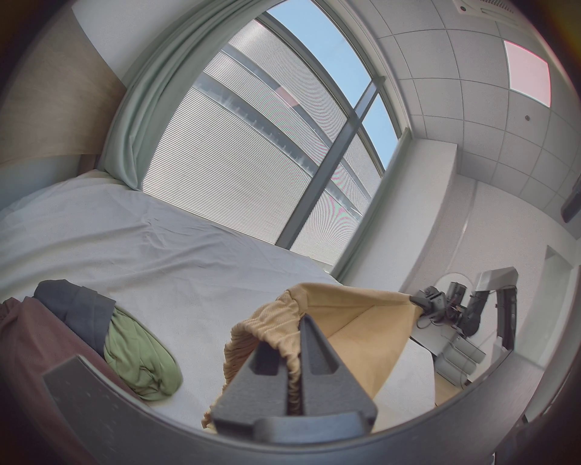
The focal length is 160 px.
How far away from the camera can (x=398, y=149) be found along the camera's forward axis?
1987 millimetres

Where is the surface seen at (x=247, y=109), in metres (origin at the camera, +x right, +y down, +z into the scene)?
(-0.310, -0.906, 0.943)

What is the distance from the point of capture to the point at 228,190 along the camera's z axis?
1.124m

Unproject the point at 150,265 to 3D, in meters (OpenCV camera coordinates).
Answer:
(-0.368, 0.087, 0.325)

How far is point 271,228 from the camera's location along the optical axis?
1516mm

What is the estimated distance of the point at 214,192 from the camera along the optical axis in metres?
1.063

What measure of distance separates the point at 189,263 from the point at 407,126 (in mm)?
3280

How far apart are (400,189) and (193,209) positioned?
257.2 cm

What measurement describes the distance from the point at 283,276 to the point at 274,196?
2.642 feet

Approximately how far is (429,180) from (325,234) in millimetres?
1770

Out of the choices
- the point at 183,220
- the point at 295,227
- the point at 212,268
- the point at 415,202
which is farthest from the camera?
the point at 415,202

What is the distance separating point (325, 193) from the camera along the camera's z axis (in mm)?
1602

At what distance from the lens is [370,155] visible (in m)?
1.853

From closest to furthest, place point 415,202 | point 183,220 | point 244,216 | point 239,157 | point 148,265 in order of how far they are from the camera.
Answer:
point 148,265
point 183,220
point 239,157
point 244,216
point 415,202

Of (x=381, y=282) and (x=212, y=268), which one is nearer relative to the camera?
(x=212, y=268)

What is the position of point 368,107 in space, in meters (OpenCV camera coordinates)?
(0.921, -1.476, 1.414)

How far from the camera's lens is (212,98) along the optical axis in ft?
2.543

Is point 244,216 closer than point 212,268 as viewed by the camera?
No

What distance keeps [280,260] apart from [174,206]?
77.2cm

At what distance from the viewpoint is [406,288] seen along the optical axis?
6.549 ft

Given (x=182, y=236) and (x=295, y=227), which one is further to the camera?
(x=295, y=227)

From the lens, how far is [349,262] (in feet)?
6.931

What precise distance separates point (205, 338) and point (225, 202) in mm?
1045
